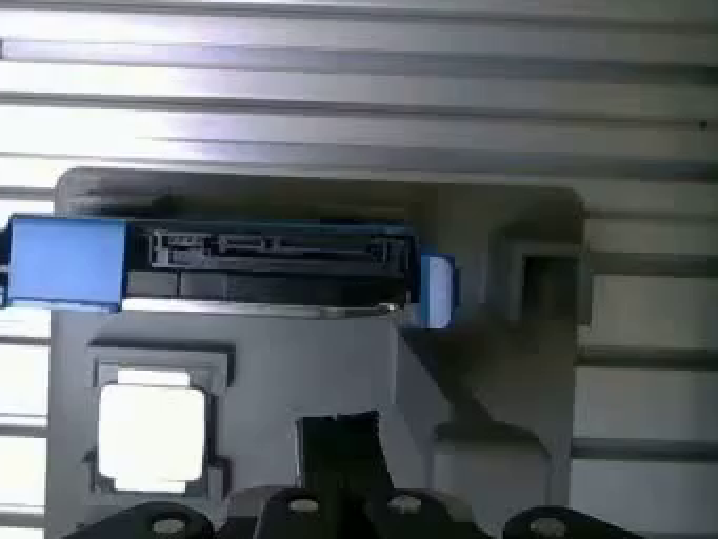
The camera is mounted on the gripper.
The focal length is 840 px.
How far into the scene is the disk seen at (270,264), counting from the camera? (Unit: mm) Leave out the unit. 195
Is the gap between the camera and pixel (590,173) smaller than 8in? No
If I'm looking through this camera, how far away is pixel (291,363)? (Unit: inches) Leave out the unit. 13.5
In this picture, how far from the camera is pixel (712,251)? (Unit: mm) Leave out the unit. 365
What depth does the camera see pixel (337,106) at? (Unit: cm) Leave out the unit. 34.2
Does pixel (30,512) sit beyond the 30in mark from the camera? No
